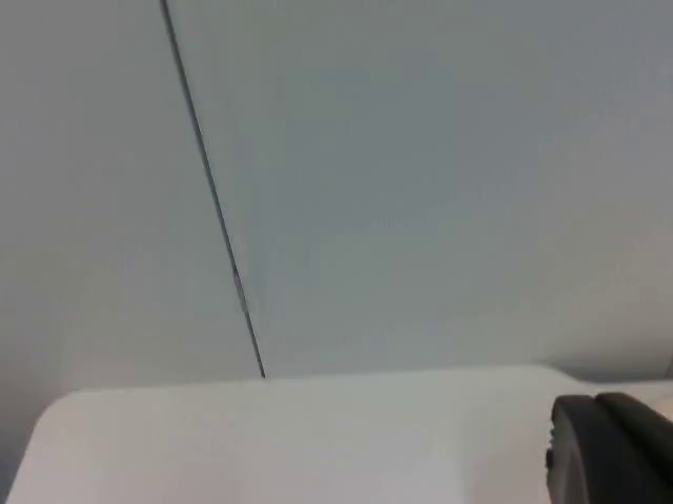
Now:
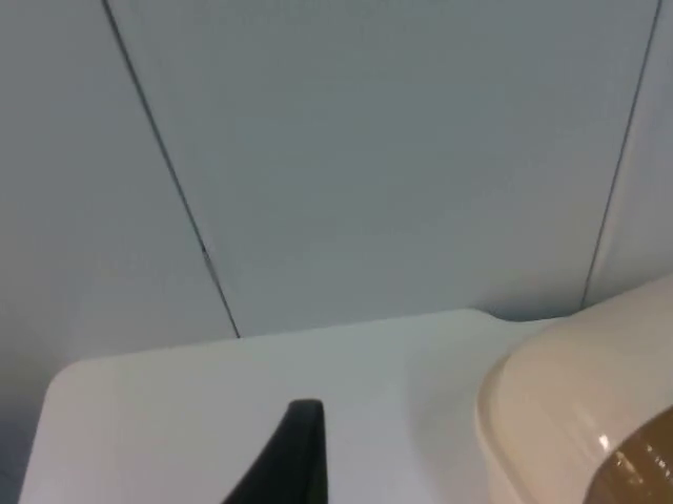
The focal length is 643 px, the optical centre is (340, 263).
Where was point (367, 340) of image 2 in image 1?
[416, 393]
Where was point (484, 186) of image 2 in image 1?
[582, 214]
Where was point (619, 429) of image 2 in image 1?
out of view
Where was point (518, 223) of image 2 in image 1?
[617, 263]
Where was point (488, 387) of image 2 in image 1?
hidden
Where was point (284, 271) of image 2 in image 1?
[327, 302]
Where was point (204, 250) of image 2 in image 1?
[235, 270]
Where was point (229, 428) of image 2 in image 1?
[247, 490]
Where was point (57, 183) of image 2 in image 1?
[67, 174]
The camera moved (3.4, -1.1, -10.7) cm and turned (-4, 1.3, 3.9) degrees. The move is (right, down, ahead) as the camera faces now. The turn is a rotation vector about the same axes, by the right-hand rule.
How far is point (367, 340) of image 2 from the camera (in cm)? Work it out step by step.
Same point in image 1: (416, 393)
Lens distortion: small
Corrected for the turn = (416, 393) rotated by (4, -1.3, -3.9) degrees = (408, 342)
Disparity in x = 408 - 367 = 41 px
Pixels from centre = 408 - 340 = 68 px
Depth = (focal length · move right - pixels from centre · move ahead) / disparity = (643 · 3.4 - 68 · (-10.7)) / 41 = (2186.2 - (-727.6)) / 41 = 2913.8 / 41 = 71.1 cm
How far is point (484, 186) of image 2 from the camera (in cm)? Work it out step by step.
Same point in image 1: (582, 214)
Lens distortion: small
Corrected for the turn = (582, 214) rotated by (4, -1.3, -3.9) degrees = (562, 153)
Disparity in x = 562 - 484 = 78 px
Pixels from centre = 562 - 340 = 222 px
Depth = (focal length · move right - pixels from centre · move ahead) / disparity = (643 · 3.4 - 222 · (-10.7)) / 78 = (2186.2 - (-2375.4)) / 78 = 4561.6 / 78 = 58.5 cm
